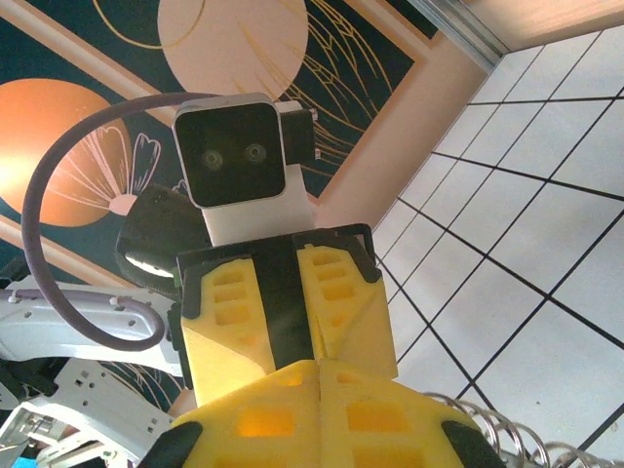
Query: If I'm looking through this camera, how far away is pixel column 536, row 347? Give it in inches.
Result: 12.3 in
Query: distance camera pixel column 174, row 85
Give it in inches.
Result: 26.3 in
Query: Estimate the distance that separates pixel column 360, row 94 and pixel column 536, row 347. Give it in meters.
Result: 0.536 m
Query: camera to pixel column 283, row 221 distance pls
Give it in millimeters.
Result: 184 mm
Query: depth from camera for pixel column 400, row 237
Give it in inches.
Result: 24.4 in
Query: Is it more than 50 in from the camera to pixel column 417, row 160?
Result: nope
